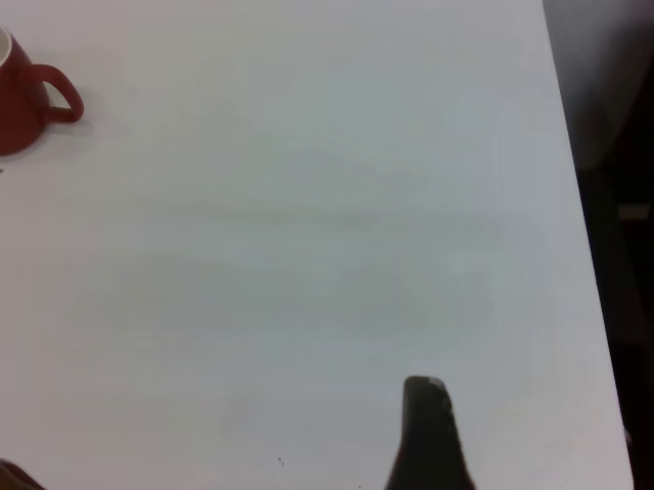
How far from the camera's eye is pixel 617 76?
95.0 centimetres

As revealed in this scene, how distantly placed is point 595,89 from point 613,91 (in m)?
0.029

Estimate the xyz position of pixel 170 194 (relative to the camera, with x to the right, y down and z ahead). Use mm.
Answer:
(-132, -49, 545)

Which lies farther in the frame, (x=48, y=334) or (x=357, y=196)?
(x=357, y=196)

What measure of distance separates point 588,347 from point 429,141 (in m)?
0.228

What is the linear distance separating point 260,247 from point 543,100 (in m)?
0.317

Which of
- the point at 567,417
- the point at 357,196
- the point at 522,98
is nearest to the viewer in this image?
the point at 567,417

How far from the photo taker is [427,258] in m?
0.525

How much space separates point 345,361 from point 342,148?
205 millimetres

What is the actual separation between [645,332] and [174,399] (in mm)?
705

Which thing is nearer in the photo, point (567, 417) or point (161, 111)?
point (567, 417)

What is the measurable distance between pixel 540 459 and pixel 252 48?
458mm

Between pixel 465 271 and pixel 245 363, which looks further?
pixel 465 271

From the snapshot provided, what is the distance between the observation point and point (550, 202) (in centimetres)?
55.7

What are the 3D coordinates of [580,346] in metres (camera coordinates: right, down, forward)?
(0.204, 0.076, 0.494)

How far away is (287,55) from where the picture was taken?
2.060 feet

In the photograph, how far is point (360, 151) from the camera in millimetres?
575

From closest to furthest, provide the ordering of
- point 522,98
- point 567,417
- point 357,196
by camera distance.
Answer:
point 567,417, point 357,196, point 522,98

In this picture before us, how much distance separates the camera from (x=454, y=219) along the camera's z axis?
1.786 feet

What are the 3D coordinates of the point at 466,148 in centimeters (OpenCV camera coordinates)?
(13.5, -9.5, 58.2)

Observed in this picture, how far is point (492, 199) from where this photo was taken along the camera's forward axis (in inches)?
21.90

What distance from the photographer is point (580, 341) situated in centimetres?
49.6

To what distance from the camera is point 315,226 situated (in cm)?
53.6
